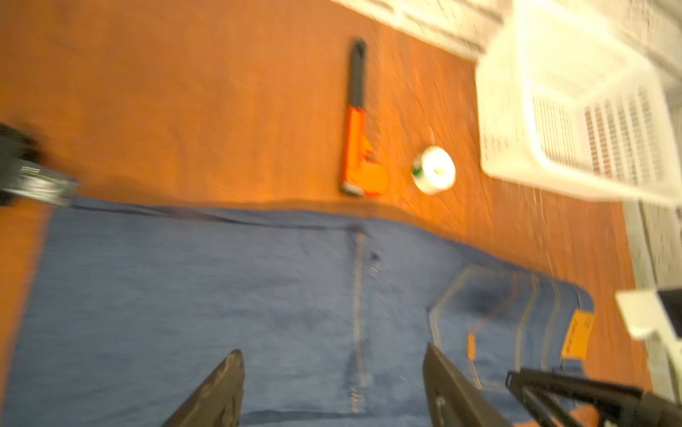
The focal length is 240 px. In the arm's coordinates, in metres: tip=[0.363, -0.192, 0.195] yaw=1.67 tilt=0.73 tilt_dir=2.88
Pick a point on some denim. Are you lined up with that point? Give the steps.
Denim: pixel (332, 295)
Spot straight below the gripper: (282, 306)
Offset right in the image ≈ 0.056 m
Offset up in the image ≈ 0.008 m
Image right, in the arm's axes = (cos(yaw), sin(yaw)) = (cos(1.67), sin(1.67)) = (-0.099, 0.995)
Image up, in the arm's axes = (-sin(yaw), cos(yaw)) = (-0.995, -0.099)
Move = offset right × image right + offset up × image up = 0.056 × (-0.099, 0.995) + 0.008 × (-0.995, -0.099) = (-0.014, 0.055) m
Target = tip + move = (0.363, -0.192) + (-0.014, 0.055) = (0.349, -0.137) m
Distance to move = √((-0.014)² + 0.055²) = 0.057 m
Lined up (within 0.02 m)? 0.057 ≥ 0.02, so no
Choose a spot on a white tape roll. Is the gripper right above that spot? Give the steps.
White tape roll: pixel (434, 171)
Spot straight below the gripper: (282, 306)
Offset right in the image ≈ 0.208 m
Offset up in the image ≈ 0.166 m
Image right, in the arm's axes = (cos(yaw), sin(yaw)) = (cos(1.67), sin(1.67)) = (-0.099, 0.995)
Image up, in the arm's axes = (-sin(yaw), cos(yaw)) = (-0.995, -0.099)
Move = offset right × image right + offset up × image up = 0.208 × (-0.099, 0.995) + 0.166 × (-0.995, -0.099) = (-0.186, 0.191) m
Target = tip + move = (0.363, -0.192) + (-0.186, 0.191) = (0.177, -0.001) m
Distance to move = √((-0.186)² + 0.191²) = 0.267 m
Lined up (within 0.02 m)? 0.267 ≥ 0.02, so no
